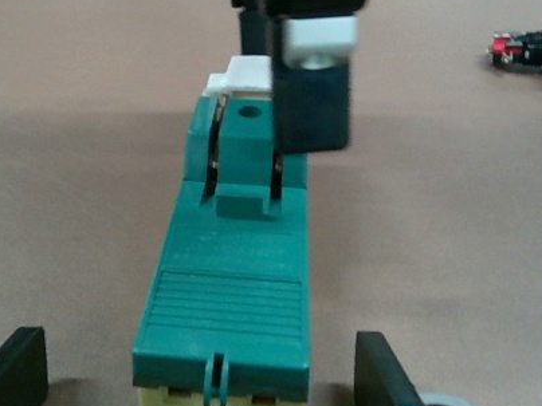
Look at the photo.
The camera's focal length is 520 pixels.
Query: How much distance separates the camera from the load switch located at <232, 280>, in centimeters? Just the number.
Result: 14.5
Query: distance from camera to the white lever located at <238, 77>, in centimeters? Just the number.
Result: 20.3
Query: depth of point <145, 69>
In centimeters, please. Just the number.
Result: 32.1
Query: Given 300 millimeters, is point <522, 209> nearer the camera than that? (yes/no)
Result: Yes.
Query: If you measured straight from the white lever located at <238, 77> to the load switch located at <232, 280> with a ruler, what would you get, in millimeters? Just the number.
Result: 92
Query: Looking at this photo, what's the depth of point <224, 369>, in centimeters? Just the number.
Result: 12.4
